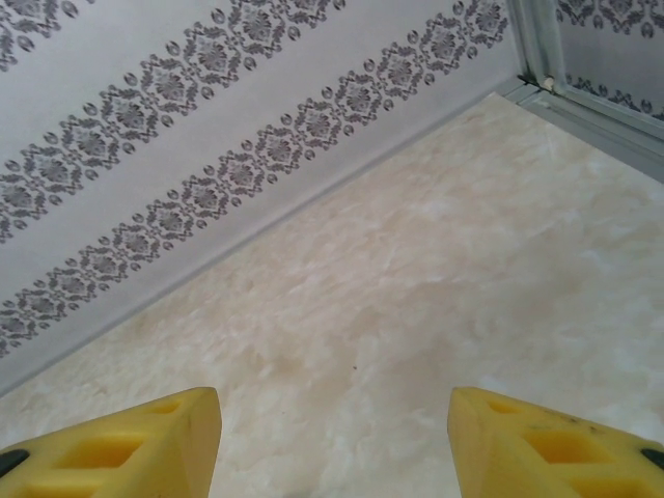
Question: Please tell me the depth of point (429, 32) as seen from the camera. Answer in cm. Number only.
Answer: 48.5

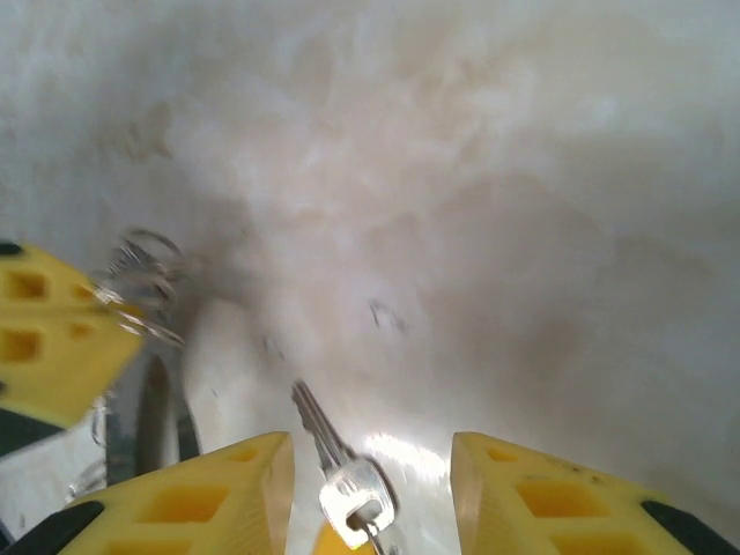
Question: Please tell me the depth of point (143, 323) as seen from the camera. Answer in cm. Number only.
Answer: 14.1

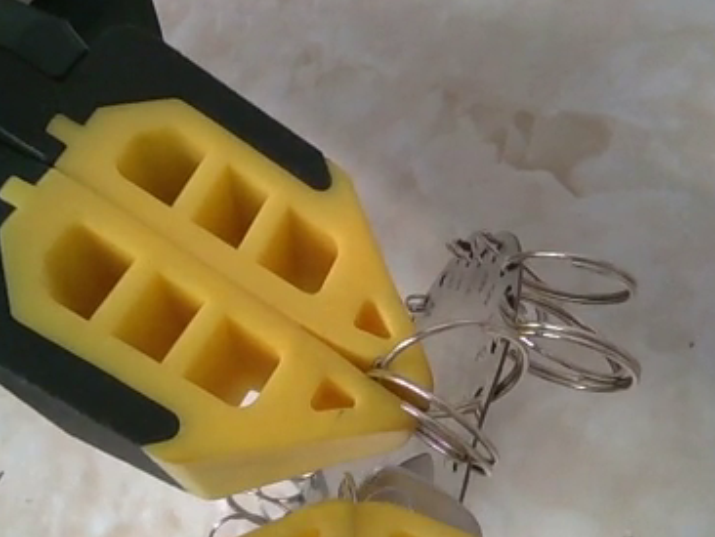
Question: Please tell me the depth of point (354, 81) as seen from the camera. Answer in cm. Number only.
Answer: 32.9

